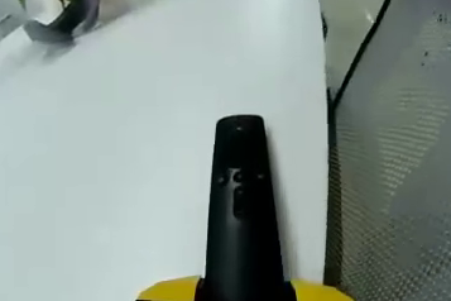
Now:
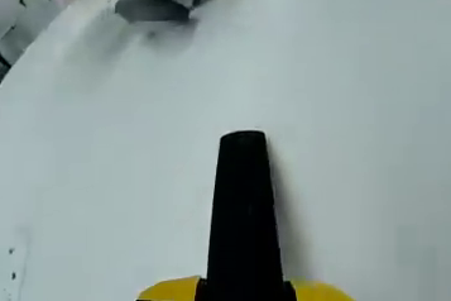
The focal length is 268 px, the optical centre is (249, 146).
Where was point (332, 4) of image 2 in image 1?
[163, 35]
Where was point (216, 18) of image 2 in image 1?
[85, 44]
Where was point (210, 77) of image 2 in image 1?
[43, 87]
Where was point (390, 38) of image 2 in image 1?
[176, 62]
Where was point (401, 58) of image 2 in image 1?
[164, 79]
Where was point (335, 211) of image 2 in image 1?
[25, 182]
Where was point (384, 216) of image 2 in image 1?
[42, 195]
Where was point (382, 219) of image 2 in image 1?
[40, 196]
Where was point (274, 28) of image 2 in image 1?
[103, 55]
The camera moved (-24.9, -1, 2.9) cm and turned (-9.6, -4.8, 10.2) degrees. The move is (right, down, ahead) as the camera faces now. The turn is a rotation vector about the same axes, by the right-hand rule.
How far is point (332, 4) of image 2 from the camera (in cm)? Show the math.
In image 1: (163, 35)
Lens distortion: too large to triangulate
Depth by eye ~ 31.8 cm
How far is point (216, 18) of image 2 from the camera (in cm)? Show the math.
In image 1: (85, 44)
Lens distortion: too large to triangulate
Depth by eye ~ 35.2 cm
